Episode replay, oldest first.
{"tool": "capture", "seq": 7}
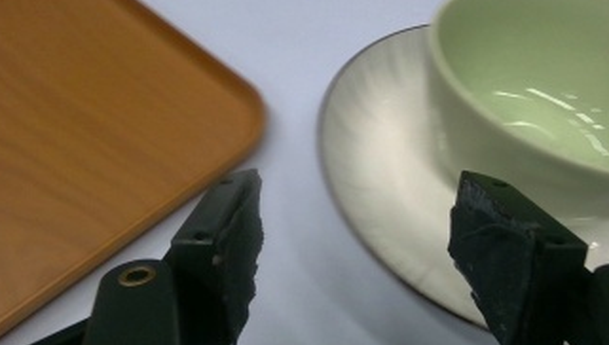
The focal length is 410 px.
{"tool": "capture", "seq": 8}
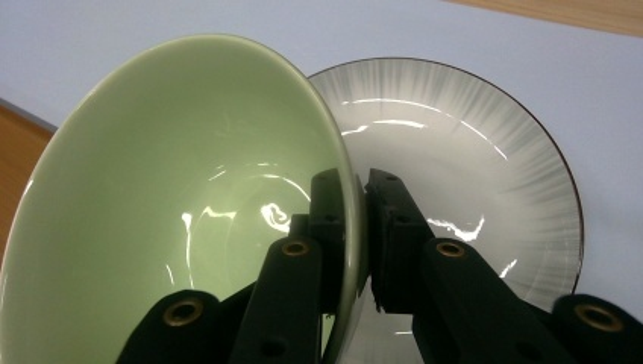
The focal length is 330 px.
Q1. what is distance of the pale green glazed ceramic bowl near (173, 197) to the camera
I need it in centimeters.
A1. 17.5

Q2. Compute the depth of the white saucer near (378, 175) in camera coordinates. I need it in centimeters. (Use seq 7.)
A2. 20.1

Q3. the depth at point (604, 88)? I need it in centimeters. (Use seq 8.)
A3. 20.4

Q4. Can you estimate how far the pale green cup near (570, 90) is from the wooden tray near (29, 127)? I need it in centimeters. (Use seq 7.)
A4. 29.5

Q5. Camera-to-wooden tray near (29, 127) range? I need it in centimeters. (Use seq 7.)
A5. 22.3

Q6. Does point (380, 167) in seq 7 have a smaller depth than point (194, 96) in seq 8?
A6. no

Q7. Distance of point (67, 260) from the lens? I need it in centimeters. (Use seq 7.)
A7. 17.9

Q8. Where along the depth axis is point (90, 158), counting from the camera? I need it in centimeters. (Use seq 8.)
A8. 14.5

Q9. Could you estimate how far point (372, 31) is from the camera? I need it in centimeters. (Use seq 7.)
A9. 28.5

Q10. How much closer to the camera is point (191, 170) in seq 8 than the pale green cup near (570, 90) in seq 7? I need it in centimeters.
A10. 5.2

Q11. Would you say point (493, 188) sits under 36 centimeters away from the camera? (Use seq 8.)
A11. yes

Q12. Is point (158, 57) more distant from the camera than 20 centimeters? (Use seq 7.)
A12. yes

